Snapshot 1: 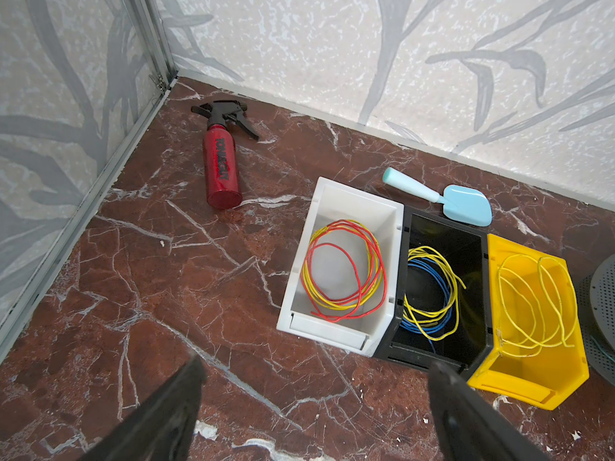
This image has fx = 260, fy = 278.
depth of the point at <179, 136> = 16.8 in
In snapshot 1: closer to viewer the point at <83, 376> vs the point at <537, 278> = the point at <83, 376>
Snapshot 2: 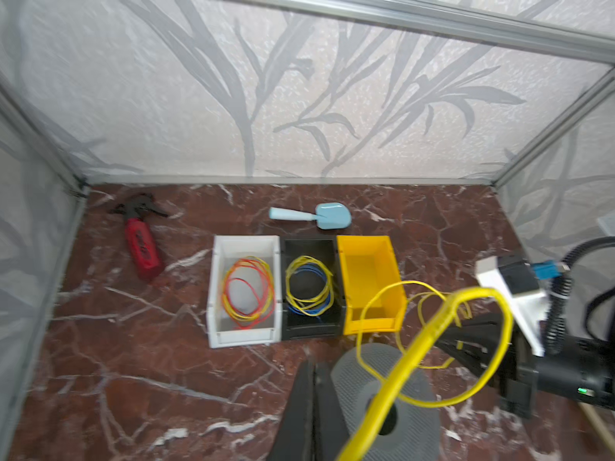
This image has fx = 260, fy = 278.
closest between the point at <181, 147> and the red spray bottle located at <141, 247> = the red spray bottle located at <141, 247>
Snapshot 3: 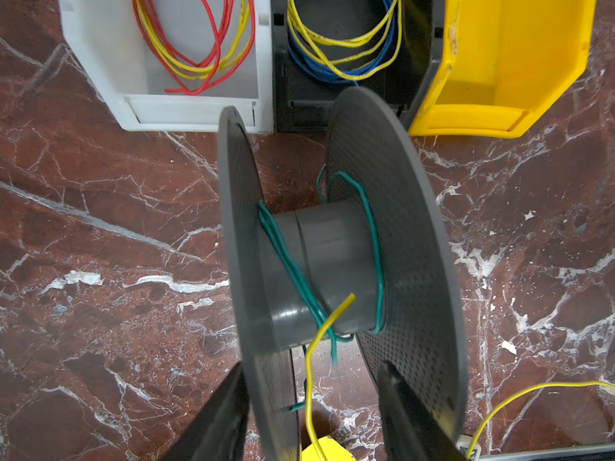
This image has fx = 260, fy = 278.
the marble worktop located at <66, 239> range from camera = 9.8 in
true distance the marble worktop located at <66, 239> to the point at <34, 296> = 2.4 in
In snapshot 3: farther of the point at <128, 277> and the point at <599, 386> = the point at <599, 386>
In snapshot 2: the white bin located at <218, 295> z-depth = 18.5 in
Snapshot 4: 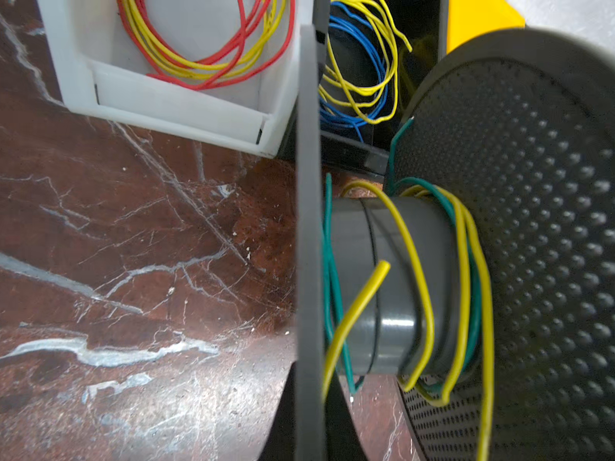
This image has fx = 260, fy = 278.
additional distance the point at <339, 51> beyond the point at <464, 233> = 6.1 in
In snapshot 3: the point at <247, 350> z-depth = 2.9 in
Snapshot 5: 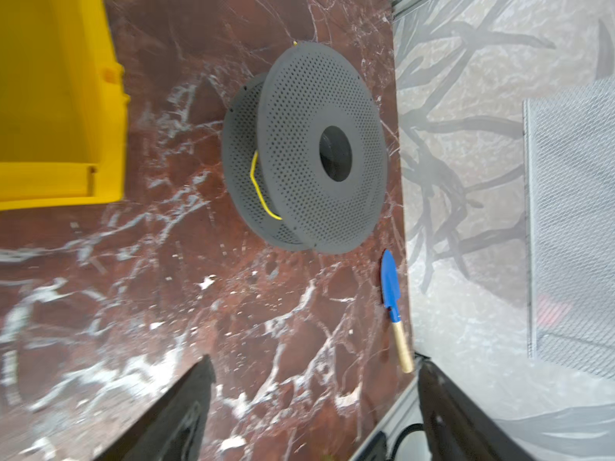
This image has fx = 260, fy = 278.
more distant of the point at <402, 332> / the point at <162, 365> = the point at <402, 332>
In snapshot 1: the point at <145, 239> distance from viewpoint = 14.0 in
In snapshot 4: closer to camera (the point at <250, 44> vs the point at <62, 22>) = the point at <62, 22>
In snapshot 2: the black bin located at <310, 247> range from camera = 21.6 in
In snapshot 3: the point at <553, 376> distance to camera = 13.4 in
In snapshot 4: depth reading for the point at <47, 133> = 6.4 in
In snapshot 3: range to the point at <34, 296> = 10.0 in
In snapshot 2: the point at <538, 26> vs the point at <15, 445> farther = the point at <538, 26>
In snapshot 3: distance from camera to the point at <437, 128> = 9.3 in
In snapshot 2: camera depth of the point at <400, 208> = 28.0 in
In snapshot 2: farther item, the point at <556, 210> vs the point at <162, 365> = the point at <556, 210>
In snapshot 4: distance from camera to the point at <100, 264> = 6.8 in
